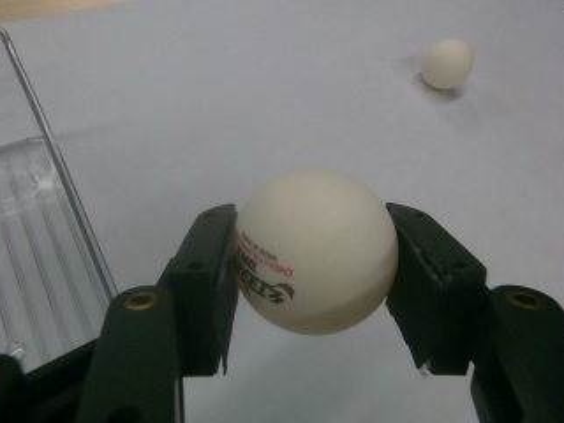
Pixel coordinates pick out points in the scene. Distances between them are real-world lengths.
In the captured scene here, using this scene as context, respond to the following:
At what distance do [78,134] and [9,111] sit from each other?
0.153 feet

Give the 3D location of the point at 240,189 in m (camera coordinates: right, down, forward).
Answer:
(-0.026, -0.014, 0.240)

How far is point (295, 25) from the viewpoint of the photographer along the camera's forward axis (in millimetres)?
341

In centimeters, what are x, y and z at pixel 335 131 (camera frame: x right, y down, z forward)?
(3.9, -5.9, 28.2)

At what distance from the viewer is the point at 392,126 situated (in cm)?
29.6

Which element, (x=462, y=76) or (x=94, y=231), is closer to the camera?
(x=94, y=231)

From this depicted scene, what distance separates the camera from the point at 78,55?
27.3 centimetres

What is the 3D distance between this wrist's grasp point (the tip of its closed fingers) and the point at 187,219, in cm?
12.6

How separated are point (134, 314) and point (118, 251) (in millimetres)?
153

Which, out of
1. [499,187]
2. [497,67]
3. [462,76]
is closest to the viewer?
[499,187]

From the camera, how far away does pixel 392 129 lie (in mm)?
294

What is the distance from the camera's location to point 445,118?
312mm

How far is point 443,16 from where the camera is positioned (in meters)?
0.396

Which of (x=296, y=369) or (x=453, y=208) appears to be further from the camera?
(x=453, y=208)

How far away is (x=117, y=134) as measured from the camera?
0.244 metres

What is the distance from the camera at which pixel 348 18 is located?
0.361 m

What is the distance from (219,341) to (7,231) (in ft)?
0.594

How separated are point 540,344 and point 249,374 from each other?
15.4cm

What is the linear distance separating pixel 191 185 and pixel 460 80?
0.233 meters

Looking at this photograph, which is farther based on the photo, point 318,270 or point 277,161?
point 277,161

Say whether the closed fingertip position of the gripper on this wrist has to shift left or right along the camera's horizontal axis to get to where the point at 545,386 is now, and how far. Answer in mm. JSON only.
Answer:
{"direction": "right", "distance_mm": 26}

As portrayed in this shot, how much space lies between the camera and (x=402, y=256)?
0.077 meters

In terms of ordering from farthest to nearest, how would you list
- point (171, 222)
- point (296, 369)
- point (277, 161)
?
point (277, 161) > point (171, 222) > point (296, 369)

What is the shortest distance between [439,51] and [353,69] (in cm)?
6.8

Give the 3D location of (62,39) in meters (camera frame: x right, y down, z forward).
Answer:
(-0.163, -0.128, 0.278)

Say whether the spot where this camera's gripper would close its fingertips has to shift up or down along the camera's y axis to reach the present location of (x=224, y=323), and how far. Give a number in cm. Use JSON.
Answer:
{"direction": "down", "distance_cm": 1.7}

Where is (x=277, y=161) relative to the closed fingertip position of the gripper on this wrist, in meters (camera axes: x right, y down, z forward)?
(-0.010, -0.041, 0.144)
